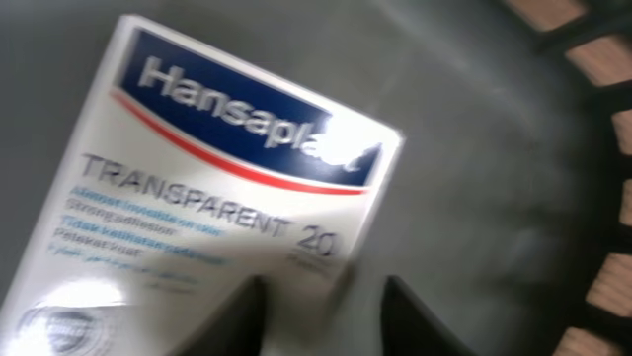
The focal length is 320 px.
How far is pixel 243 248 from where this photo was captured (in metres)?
0.10

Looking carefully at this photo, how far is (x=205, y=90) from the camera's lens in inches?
3.89

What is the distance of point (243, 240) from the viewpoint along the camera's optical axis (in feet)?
0.34

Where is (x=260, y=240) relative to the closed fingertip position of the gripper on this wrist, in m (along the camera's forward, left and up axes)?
(0.011, 0.018, 0.013)

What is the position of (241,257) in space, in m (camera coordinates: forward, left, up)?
(0.105, 0.025, -0.026)

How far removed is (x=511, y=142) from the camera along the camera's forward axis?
12.4cm

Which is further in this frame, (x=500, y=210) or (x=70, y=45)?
(x=500, y=210)

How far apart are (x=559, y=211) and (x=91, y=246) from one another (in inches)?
6.56

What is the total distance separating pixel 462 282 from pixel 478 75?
0.08m

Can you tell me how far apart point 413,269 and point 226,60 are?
9.8 centimetres

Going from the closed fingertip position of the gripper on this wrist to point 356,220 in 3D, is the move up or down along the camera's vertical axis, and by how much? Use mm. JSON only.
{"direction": "up", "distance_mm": 19}

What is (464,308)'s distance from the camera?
4.89 inches

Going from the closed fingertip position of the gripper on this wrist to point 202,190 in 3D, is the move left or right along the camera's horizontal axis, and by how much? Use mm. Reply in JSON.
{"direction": "left", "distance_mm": 35}

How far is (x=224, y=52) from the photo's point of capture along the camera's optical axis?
3.92 inches

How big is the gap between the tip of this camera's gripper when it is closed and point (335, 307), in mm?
23

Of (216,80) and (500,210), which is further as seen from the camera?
(500,210)

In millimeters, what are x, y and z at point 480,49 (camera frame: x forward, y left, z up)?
(115, -59, 47)

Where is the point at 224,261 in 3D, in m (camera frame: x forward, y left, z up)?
(0.104, 0.030, -0.027)

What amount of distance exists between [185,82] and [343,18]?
5.6 centimetres

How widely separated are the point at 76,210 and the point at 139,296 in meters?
0.03

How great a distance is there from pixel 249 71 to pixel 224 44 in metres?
0.01

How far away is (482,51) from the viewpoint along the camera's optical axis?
0.12 m

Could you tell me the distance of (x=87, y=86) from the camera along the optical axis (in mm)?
93

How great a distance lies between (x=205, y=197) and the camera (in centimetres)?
10.1

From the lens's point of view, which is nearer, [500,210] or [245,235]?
[245,235]
